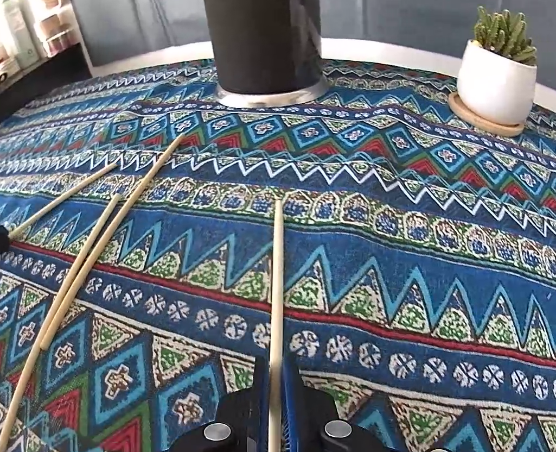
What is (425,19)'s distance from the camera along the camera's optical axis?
0.39m

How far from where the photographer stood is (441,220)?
0.583 feet

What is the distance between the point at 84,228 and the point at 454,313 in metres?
0.22

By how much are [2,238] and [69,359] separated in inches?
5.48

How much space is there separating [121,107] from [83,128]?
52 mm

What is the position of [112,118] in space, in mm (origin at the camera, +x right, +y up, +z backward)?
(-185, 130, -335)

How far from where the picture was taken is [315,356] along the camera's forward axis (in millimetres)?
127

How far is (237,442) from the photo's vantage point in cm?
7.0

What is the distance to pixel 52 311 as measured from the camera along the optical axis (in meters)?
0.15

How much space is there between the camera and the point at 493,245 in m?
0.16

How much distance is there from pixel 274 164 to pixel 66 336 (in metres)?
0.16

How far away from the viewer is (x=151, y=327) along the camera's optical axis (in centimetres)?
14.2

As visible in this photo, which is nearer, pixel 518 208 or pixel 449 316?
pixel 449 316

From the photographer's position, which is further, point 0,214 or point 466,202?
point 0,214

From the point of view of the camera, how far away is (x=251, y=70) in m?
0.28

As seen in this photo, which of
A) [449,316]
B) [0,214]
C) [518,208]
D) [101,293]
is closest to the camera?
[449,316]

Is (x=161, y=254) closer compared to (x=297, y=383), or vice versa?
(x=297, y=383)

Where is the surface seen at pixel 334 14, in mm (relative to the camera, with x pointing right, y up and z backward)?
(87, 329, -436)

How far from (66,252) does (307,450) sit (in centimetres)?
19.1

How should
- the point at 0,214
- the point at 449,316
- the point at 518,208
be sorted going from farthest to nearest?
the point at 0,214, the point at 518,208, the point at 449,316

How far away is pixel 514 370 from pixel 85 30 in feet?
2.80

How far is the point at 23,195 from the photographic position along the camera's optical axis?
0.25 m

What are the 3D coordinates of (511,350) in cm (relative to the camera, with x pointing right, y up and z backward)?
(10.8, -5.1, -11.8)
